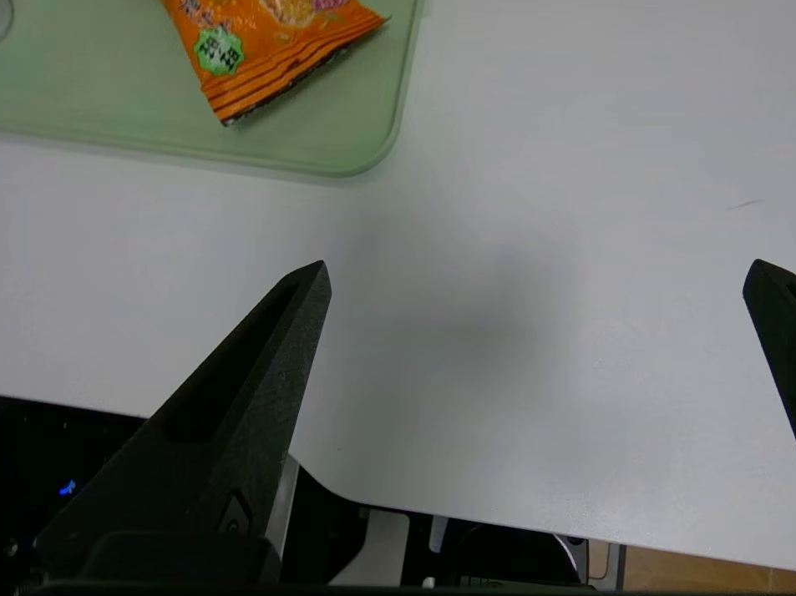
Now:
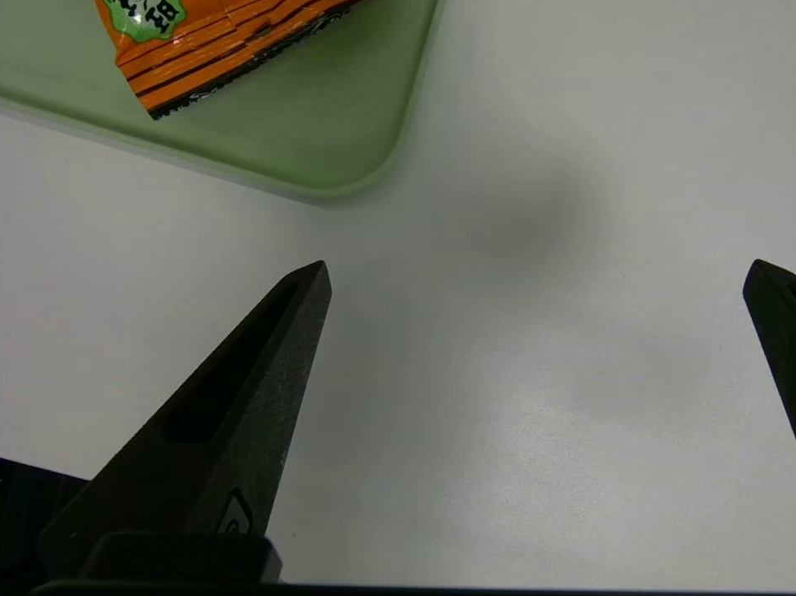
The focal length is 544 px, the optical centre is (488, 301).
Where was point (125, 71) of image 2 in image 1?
[207, 94]
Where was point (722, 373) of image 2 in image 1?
[665, 273]
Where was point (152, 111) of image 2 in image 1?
[224, 120]
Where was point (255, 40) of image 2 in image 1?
[289, 72]
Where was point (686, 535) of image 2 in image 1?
[663, 411]
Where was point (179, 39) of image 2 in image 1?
[240, 74]
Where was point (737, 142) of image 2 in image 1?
[641, 105]
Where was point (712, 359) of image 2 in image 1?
[654, 263]
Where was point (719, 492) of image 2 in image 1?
[683, 371]
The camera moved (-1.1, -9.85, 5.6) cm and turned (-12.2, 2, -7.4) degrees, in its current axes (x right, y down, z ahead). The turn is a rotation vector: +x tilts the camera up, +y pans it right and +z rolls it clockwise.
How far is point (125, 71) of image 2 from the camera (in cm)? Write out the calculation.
In image 1: (207, 94)
Lens distortion: small
Corrected for the turn = (207, 94) rotated by (12.2, -2, 7.4) degrees = (187, -102)
Disparity in y = -102 − 71 = -173 px
Pixels from centre = -102 − 301 = -403 px
Depth = (focal length × move down − pixels from centre × move ahead) ÷ disparity = (544 × (-9.85) − (-403) × 5.6) ÷ (-173) = (-5358.4 − (-2256.8)) ÷ (-173) = -3101.6 ÷ (-173) = 17.9 cm
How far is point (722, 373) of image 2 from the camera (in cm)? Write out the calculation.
In image 1: (665, 273)
Lens distortion: small
Corrected for the turn = (665, 273) rotated by (12.2, -2, 7.4) degrees = (659, 178)
Disparity in y = 178 − 373 = -195 px
Pixels from centre = 178 − 301 = -123 px
Depth = (focal length × move down − pixels from centre × move ahead) ÷ disparity = (544 × (-9.85) − (-123) × 5.6) ÷ (-195) = (-5358.4 − (-688.8)) ÷ (-195) = -4669.6 ÷ (-195) = 23.9 cm
